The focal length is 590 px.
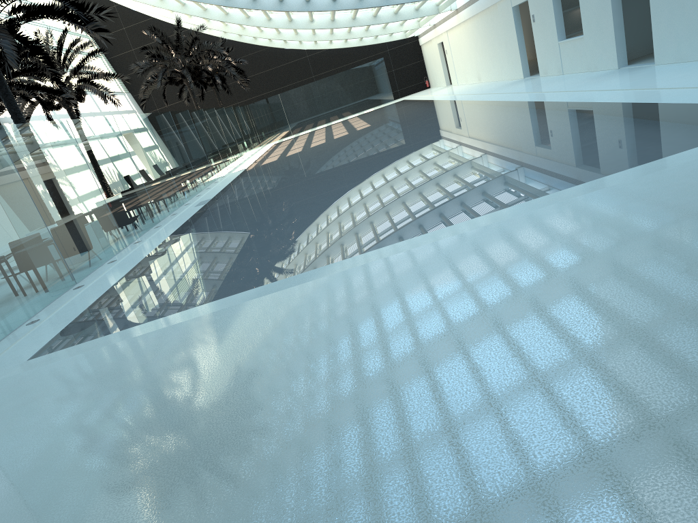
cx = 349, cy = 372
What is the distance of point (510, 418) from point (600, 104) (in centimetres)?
982

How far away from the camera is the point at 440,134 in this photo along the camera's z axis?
13.9 metres

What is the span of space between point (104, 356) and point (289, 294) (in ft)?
6.05

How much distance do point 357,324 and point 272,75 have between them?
4007cm

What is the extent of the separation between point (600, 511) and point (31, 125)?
37.6 ft

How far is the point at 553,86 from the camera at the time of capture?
602 inches

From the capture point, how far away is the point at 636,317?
311 centimetres

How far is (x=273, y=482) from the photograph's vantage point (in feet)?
9.12

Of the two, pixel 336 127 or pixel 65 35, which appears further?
pixel 336 127

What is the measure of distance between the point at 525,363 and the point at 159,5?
30.0 meters

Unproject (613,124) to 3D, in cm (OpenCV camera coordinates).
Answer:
(370, -346, 832)

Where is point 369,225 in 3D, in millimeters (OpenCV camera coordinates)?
(259, -1831, 7397)

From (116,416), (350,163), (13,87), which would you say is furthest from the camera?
(13,87)

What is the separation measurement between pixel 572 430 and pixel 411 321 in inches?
69.9

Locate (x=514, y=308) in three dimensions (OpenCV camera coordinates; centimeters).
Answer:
(103, -39, 369)

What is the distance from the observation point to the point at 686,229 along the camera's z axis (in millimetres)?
3976

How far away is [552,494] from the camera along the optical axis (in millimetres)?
2144

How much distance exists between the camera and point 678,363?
8.62ft

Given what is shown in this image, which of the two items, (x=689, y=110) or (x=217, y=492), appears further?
(x=689, y=110)

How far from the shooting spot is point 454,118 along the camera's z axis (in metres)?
16.2

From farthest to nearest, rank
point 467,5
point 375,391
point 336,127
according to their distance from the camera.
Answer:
point 336,127
point 467,5
point 375,391

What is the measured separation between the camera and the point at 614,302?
3.35 meters

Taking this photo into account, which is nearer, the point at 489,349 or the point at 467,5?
the point at 489,349
